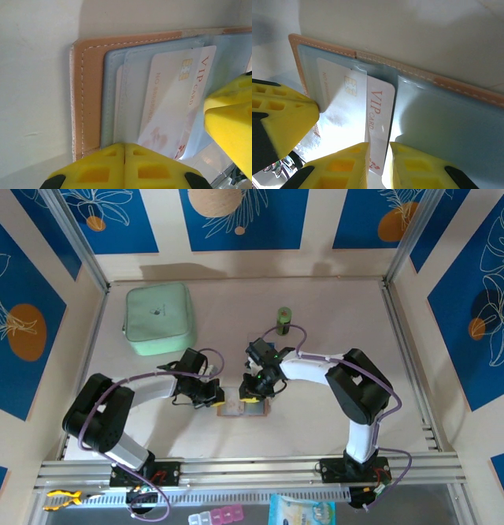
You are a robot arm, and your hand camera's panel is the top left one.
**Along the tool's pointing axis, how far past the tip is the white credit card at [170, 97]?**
2.2 centimetres

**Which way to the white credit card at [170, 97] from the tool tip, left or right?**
right

